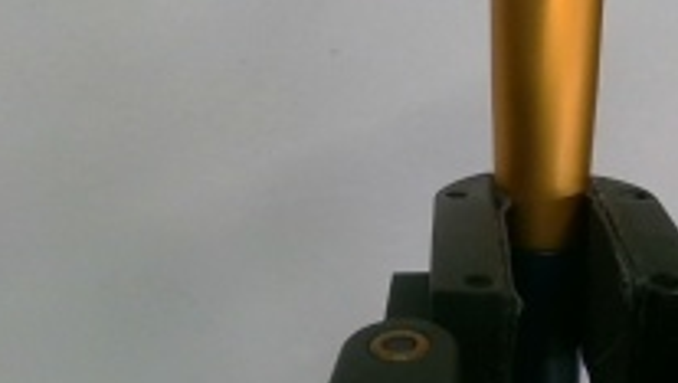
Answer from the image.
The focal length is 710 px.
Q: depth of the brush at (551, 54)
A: Estimated at 83 millimetres.
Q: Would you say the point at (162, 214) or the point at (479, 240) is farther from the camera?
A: The point at (162, 214) is deeper.
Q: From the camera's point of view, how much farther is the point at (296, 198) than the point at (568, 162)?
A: Estimated 110 millimetres.
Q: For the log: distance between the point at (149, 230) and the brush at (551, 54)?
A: Roughly 131 millimetres.
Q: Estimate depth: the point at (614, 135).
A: 210 millimetres, roughly.
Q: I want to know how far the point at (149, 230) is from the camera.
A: I'd say 189 millimetres.
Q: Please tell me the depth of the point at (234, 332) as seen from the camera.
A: About 185 millimetres from the camera.
